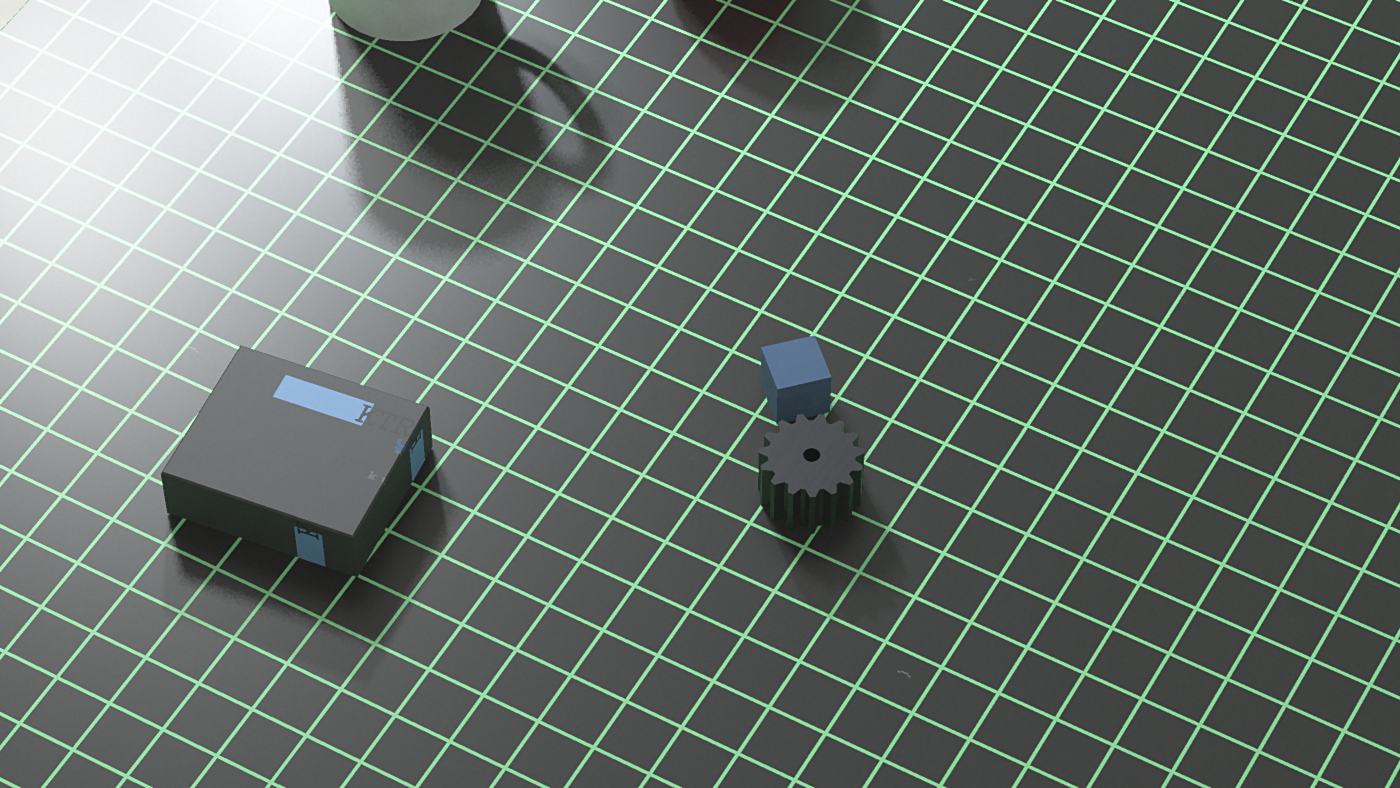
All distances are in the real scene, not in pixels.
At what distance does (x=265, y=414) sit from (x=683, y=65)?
269mm

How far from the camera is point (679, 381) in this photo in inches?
65.55

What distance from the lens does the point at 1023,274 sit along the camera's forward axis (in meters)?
1.701

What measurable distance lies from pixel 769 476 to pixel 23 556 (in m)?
0.292

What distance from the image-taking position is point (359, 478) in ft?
5.250

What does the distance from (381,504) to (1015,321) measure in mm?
274

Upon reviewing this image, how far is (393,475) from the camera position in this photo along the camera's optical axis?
5.270ft

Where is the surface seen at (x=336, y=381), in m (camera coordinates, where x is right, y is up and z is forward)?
(-0.143, 0.005, 1.630)

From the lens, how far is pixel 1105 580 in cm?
160.3

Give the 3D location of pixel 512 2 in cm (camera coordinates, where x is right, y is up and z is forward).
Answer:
(-8.1, 17.0, 179.8)

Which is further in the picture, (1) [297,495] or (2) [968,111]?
(2) [968,111]

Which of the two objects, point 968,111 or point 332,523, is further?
point 968,111

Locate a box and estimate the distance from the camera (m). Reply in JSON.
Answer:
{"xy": [297, 460], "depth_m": 1.606}

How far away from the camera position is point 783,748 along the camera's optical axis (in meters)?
1.554

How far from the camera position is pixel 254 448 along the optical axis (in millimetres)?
1609

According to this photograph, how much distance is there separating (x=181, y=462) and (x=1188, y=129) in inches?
17.89

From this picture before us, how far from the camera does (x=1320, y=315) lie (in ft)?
5.535
